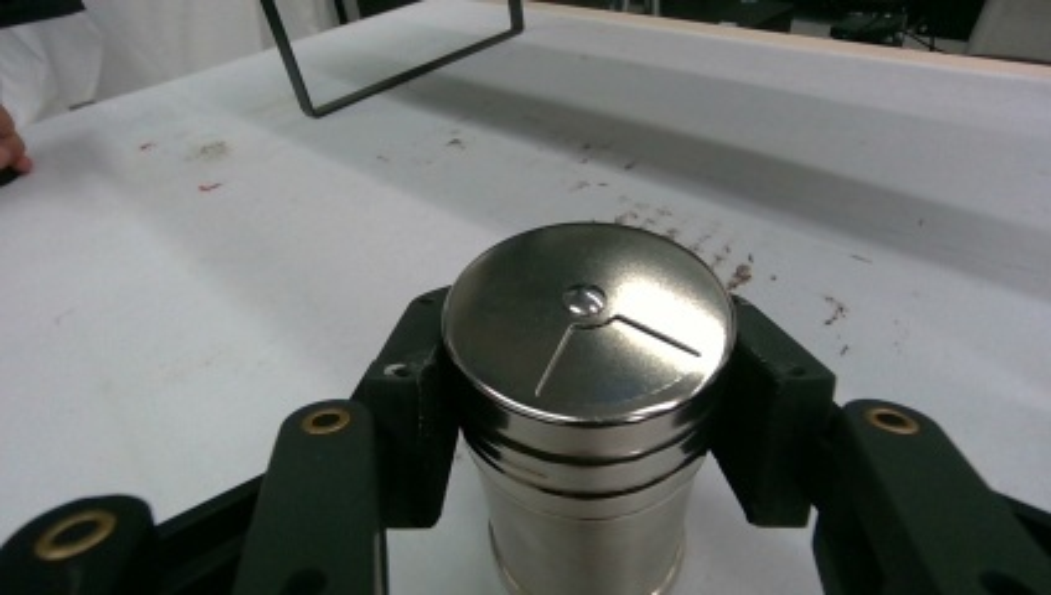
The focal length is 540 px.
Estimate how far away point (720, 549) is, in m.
0.129
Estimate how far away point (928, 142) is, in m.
0.263
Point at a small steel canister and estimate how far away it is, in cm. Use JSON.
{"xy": [588, 330], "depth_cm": 7.6}
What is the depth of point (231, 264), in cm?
23.6
